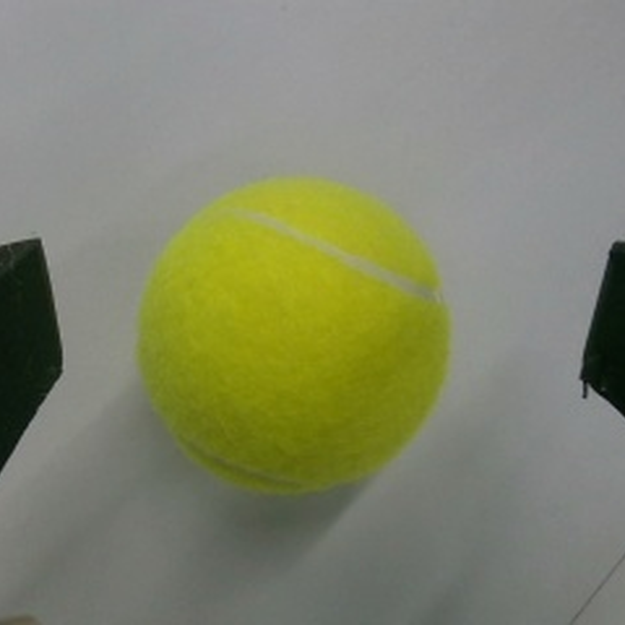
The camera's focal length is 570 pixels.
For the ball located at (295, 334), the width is 5.9 cm.
